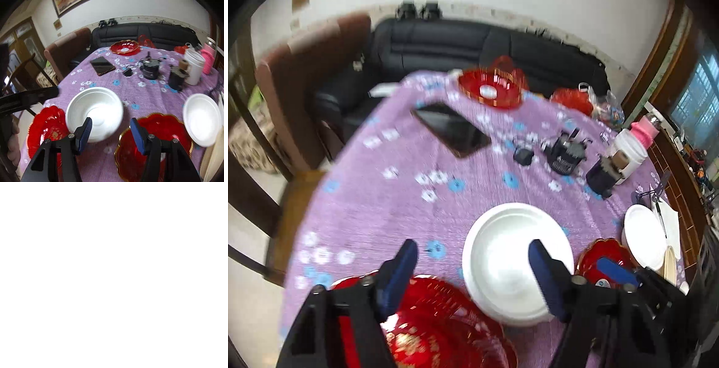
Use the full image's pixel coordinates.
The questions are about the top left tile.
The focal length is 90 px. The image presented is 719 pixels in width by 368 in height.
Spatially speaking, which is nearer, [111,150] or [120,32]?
[111,150]

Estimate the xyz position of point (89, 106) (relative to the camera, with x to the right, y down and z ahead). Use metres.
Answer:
(-0.057, 0.026, 0.224)

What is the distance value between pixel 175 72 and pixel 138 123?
0.199 metres

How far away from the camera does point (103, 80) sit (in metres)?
0.302

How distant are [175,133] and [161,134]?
0.109ft

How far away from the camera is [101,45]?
4.021ft

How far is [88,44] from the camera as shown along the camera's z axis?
4.345 ft

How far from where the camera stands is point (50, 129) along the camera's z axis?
0.209 metres

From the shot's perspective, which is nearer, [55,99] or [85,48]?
[55,99]

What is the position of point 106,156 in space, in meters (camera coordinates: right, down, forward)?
(-0.008, 0.127, 0.151)

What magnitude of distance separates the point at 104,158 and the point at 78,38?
1.577m

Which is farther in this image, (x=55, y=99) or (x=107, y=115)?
(x=55, y=99)

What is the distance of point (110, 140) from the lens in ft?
0.566

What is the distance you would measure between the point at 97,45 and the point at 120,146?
1492 mm

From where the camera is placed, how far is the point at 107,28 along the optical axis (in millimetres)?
1049

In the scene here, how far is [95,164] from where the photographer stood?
143mm

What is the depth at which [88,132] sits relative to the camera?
9.6 cm
